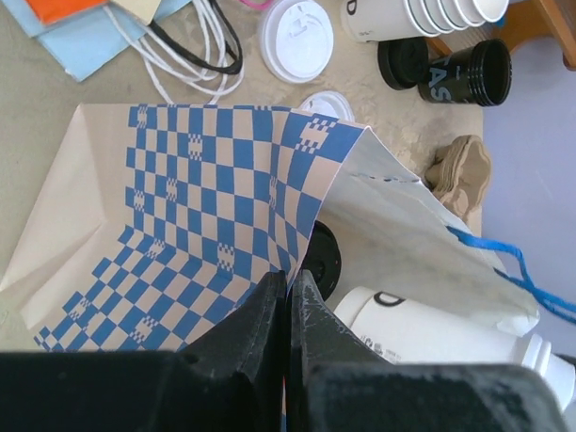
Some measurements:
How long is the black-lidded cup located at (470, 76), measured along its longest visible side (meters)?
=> 0.116 m
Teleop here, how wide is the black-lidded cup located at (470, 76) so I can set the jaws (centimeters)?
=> 7.1 cm
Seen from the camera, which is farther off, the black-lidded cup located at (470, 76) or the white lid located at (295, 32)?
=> the black-lidded cup
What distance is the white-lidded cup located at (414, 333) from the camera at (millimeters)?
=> 230 mm
